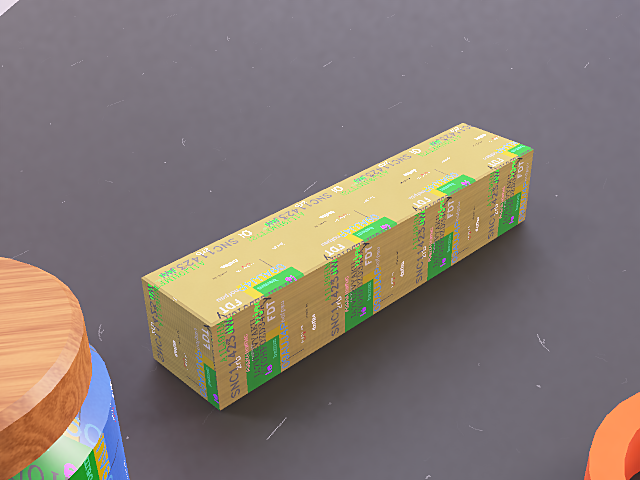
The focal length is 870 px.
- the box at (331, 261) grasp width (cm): 5.5
